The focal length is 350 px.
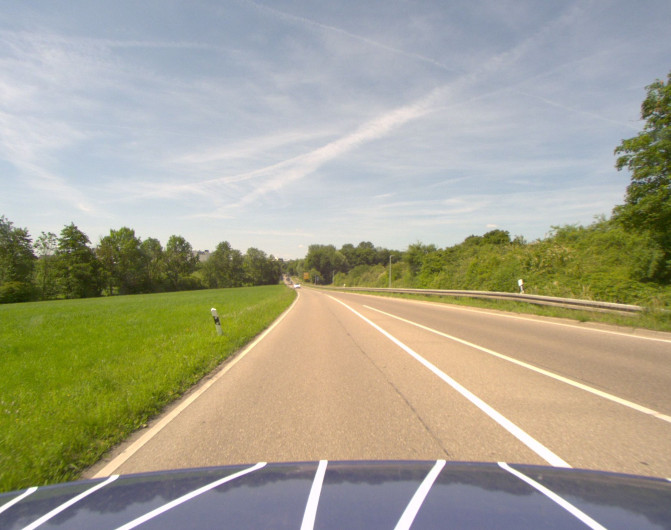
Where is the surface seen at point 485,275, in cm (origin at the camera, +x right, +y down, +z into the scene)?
(1013, 76, 2390)

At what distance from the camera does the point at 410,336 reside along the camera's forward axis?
1005cm

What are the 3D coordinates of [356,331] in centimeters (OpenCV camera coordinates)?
(69, 225, 1158)

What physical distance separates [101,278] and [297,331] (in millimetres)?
77829

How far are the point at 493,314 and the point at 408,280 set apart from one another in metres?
26.3

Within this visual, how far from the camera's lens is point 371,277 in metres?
59.9

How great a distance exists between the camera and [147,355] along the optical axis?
8.40m

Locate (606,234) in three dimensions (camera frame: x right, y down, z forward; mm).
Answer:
(16455, -1788, 21889)

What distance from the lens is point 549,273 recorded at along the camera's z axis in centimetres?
1882

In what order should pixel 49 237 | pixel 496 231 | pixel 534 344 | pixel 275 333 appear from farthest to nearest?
pixel 49 237, pixel 496 231, pixel 275 333, pixel 534 344

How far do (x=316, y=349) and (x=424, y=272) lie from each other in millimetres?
29060

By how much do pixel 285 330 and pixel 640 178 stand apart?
13830mm

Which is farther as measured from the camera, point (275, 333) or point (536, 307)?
point (536, 307)

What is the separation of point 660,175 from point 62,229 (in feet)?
292

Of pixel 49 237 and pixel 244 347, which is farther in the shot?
pixel 49 237

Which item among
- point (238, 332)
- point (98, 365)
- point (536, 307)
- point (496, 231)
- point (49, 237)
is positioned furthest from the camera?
point (49, 237)

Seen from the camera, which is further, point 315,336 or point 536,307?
point 536,307

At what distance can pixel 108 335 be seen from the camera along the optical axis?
11.7 metres

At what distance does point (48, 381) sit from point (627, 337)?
12378 millimetres

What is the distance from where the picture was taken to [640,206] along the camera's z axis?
13.1m

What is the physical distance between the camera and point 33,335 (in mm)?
12201

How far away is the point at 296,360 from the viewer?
7463 millimetres

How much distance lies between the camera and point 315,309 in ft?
69.6
